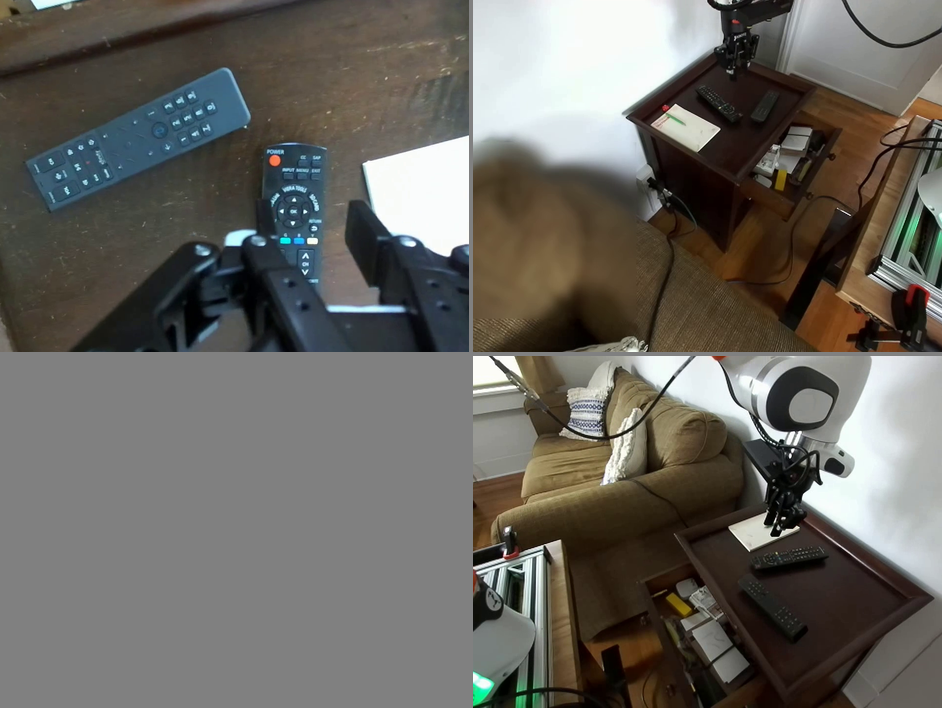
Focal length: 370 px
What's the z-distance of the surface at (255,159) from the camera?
about 30.5 centimetres
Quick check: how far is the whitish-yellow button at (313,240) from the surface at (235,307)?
about 17.8 centimetres
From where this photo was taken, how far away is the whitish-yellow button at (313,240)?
about 28.8 centimetres
